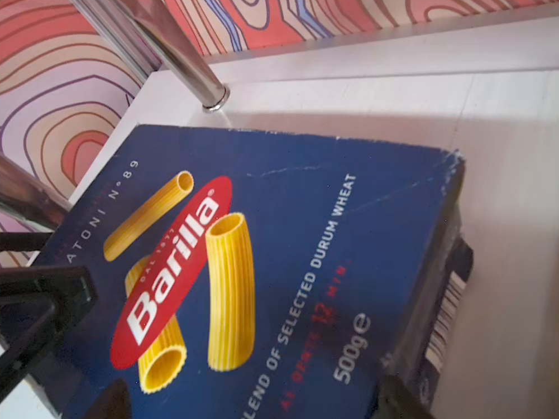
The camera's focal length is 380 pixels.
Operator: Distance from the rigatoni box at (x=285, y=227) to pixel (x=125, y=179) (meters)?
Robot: 0.121m
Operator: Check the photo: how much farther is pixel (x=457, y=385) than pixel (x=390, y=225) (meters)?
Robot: 0.038m
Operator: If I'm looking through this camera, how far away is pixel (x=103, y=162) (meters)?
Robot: 0.538m
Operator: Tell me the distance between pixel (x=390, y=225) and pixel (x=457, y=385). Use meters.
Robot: 0.080m
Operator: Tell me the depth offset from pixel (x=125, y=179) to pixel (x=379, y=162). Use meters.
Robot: -0.079m
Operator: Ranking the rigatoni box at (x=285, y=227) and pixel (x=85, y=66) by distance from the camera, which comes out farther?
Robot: pixel (x=85, y=66)
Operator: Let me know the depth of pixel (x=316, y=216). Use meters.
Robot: 0.138m
